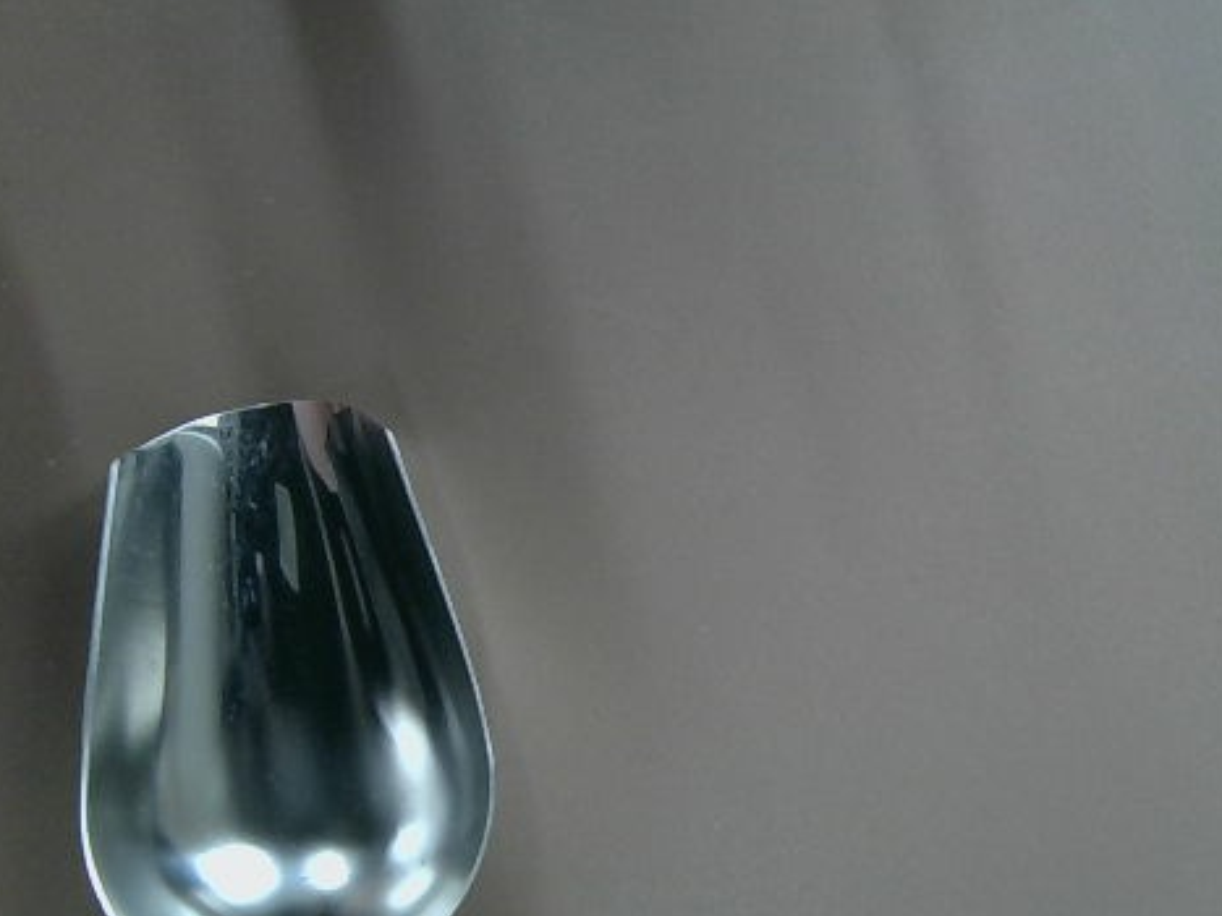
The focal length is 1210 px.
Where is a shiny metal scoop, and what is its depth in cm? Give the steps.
Location: (278, 715)
Endpoints: (82, 794), (490, 794)
Size in the image = 490 - 82 = 408 px
Physical size: about 9.7 cm
Distance from the camera = focal length * physical size / size in the image = 1210 * 9.7 / 408 = 28.8 cm
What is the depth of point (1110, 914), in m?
0.349
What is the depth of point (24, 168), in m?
0.317
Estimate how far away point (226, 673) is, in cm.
30.7
